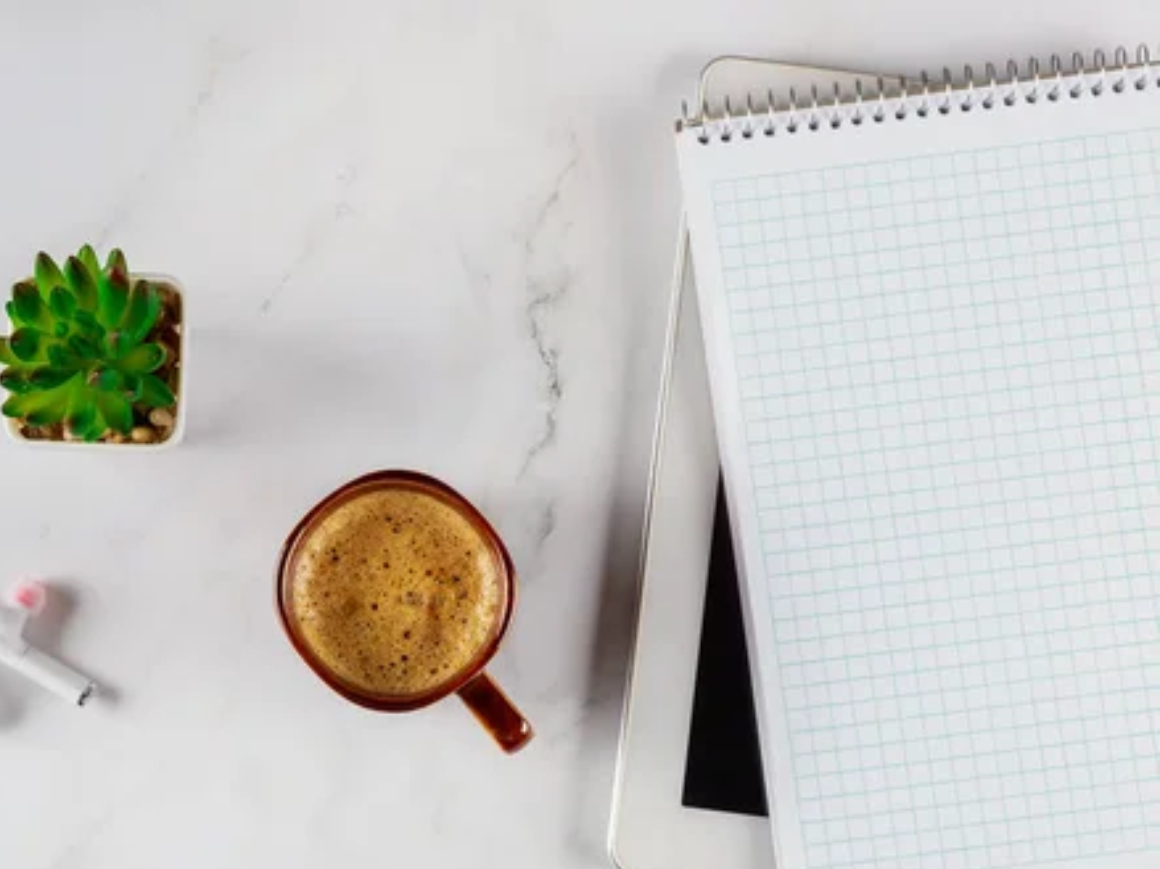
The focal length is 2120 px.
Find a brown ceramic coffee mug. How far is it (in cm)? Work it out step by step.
Location: (402, 598)
Opposite edges: (323, 500), (521, 746)
Span in the image = √((521 − 323)² + (746 − 500)²) = 316 px
True span ≈ 8.0 cm
Depth = focal length × true span / span in the image = 2120 × 8.0 / 316 = 53.7 cm
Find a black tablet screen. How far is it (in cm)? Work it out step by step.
Location: (722, 695)
Opposite edges: (722, 489), (725, 809)
Span in the image = √((725 − 722)² + (809 − 489)²) = 320 px
True span ≈ 8.5 cm
Depth = focal length × true span / span in the image = 2120 × 8.5 / 320 = 56.3 cm
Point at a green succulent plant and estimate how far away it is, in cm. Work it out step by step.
Location: (83, 347)
Opposite edges: (80, 252), (83, 439)
Span in the image = √((83 − 80)² + (439 − 252)²) = 187 px
True span ≈ 4.7 cm
Depth = focal length × true span / span in the image = 2120 × 4.7 / 187 = 53.3 cm
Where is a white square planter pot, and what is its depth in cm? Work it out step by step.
Location: (128, 445)
Opposite edges: (75, 450), (188, 323)
Span in the image = √((188 − 75)² + (450 − 323)²) = 170 px
True span ≈ 4.4 cm
Depth = focal length × true span / span in the image = 2120 × 4.4 / 170 = 54.9 cm
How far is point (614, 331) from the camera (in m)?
0.574
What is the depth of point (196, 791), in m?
0.574
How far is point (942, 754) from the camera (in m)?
0.549
